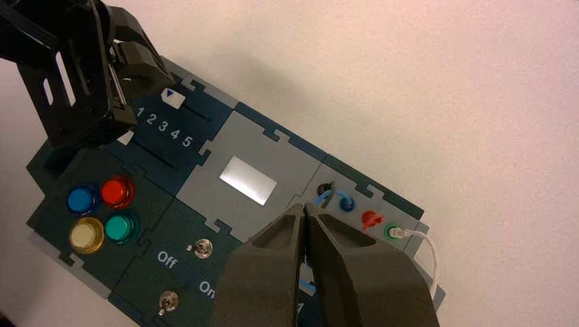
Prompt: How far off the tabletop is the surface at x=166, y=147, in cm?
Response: Its height is 8.7 centimetres.

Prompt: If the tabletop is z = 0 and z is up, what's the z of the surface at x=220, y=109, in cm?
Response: It's 8.7 centimetres up.

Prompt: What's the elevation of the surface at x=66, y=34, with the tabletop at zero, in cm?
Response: Its height is 20.4 centimetres.

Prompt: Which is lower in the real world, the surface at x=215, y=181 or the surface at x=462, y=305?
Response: The surface at x=462, y=305 is lower.

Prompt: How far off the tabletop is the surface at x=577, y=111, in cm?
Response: Its height is 0.0 centimetres.

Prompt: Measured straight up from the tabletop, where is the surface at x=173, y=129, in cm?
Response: It's 8.7 centimetres up.

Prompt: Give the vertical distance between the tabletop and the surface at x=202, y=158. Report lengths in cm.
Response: It's 8.6 centimetres up.

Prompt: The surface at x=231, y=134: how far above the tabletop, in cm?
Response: It's 8.6 centimetres up.

